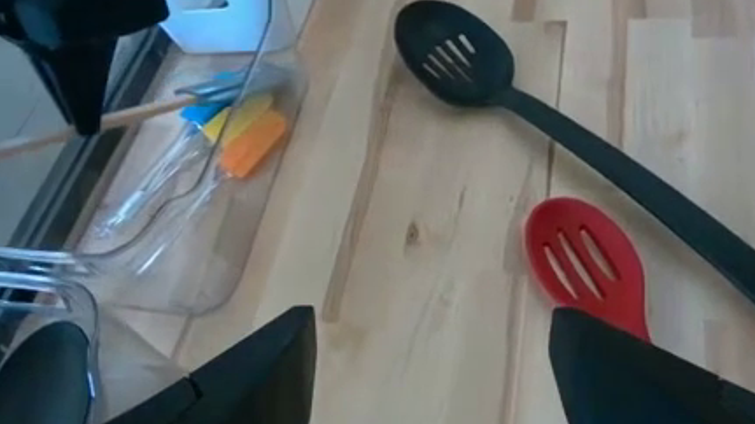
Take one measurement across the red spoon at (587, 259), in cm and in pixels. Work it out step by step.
Real size ≈ 6.8 cm
Endpoints: (527, 234), (643, 283)
Size in pixels = √((643 - 527)² + (283 - 234)²) = 126 px
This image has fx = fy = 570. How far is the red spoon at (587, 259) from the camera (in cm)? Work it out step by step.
Depth = focal length · real size / size in pixels = 570 · 6.8 / 126 = 30.8 cm
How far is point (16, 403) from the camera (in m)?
0.310
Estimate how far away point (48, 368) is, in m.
0.315
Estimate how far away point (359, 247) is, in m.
0.376
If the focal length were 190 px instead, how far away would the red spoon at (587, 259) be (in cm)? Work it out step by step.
Depth = focal length · real size / size in pixels = 190 · 6.8 / 126 = 10.3 cm
